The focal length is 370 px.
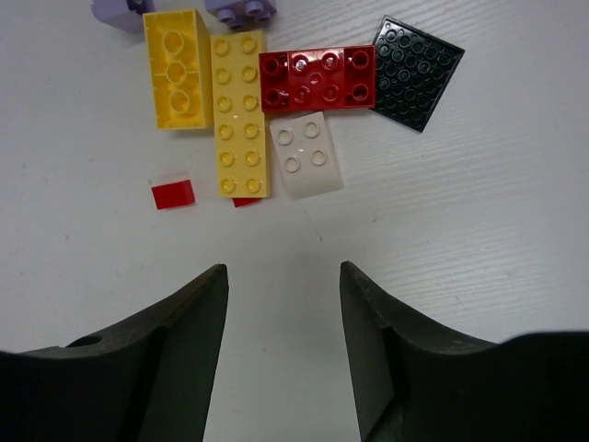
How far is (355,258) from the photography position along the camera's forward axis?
9.42 inches

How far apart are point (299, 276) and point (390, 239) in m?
0.066

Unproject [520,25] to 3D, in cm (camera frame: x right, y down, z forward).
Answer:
(11.8, -10.4, 18.9)

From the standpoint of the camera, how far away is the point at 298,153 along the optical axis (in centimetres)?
21.0

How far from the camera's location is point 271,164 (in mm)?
231

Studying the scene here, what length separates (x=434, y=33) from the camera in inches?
7.75

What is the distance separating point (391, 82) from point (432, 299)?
13.8 cm

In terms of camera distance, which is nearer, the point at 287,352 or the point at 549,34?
the point at 549,34

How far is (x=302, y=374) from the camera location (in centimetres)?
27.1

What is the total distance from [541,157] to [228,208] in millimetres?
191

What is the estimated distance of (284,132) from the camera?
206 mm

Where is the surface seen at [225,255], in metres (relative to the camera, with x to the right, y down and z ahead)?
(-0.049, 0.022, 0.255)

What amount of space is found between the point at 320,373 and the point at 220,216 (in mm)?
136

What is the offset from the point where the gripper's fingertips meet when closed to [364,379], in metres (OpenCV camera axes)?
(0.022, 0.019, -0.060)

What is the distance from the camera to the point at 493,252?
8.77 inches

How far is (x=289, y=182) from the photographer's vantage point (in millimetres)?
220

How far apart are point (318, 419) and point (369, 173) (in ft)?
0.632

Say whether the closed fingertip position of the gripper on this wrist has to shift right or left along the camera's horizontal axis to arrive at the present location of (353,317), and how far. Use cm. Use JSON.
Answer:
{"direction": "right", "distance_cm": 2.2}

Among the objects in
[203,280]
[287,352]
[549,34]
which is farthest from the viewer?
[287,352]

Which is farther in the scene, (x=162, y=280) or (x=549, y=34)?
(x=162, y=280)

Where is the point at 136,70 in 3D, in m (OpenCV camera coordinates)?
(-0.102, -0.098, 0.230)

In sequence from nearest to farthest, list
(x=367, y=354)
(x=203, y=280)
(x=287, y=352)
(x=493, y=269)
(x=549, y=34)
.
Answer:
(x=367, y=354) → (x=203, y=280) → (x=549, y=34) → (x=493, y=269) → (x=287, y=352)

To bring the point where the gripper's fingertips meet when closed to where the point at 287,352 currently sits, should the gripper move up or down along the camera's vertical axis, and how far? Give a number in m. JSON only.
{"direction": "down", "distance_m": 0.076}

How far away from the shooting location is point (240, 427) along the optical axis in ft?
0.971

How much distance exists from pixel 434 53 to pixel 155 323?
19.6cm

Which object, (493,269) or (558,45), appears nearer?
(558,45)

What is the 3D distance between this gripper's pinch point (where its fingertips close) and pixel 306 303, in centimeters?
11.2
